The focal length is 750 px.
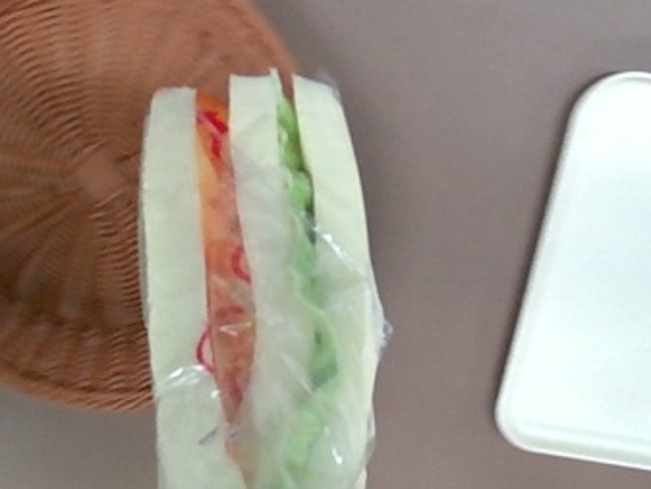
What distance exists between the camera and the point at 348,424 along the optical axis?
122 millimetres

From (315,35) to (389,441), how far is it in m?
0.287

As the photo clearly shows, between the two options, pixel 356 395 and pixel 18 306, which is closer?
pixel 356 395

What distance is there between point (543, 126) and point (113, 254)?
0.944 ft

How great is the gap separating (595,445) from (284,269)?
464 millimetres

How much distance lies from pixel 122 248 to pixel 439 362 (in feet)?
0.746

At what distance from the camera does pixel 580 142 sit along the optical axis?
45.6cm

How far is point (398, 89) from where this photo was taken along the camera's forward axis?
0.460 meters

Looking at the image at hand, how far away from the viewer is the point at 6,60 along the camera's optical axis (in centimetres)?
46.4

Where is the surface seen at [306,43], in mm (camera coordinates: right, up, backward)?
(-11, 120, -456)

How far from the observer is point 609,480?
0.536 m

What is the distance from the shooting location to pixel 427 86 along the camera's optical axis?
0.458 metres

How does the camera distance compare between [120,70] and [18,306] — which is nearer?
[120,70]

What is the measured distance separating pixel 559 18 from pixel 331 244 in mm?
359

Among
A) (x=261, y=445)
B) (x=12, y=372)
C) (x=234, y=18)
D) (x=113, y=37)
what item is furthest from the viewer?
(x=12, y=372)

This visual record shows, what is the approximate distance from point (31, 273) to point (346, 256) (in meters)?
0.424

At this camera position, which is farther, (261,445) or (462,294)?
(462,294)

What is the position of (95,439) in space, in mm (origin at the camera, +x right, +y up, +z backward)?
(-172, -146, -562)

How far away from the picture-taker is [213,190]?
14.0 cm

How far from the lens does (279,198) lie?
137 millimetres

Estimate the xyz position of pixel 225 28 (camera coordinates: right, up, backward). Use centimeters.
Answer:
(-5.4, 11.8, -41.7)

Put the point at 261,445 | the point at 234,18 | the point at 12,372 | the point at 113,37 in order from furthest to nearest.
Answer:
the point at 12,372 → the point at 113,37 → the point at 234,18 → the point at 261,445

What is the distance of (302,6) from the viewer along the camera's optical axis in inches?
17.69
